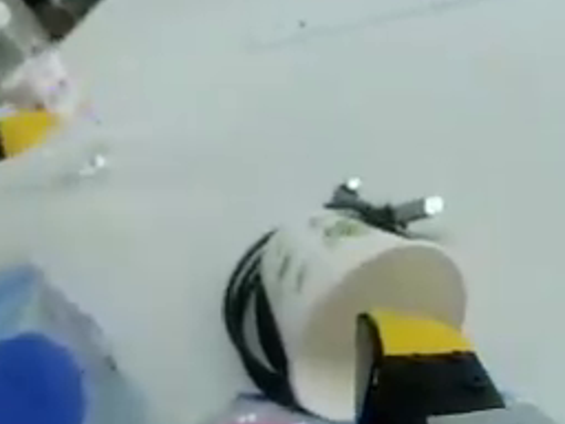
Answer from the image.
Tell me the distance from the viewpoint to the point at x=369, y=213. The camera is 25.1 cm from the point at x=369, y=213.
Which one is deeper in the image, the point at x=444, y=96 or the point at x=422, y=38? That would be the point at x=422, y=38.
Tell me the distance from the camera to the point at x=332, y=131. Approximately 33.1 cm.
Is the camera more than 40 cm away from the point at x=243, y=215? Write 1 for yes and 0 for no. 0
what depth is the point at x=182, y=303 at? Maybe 27.1 cm.
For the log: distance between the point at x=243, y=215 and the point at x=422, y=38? That's roughly 21.0 cm.
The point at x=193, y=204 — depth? Estimated at 33.0 cm.
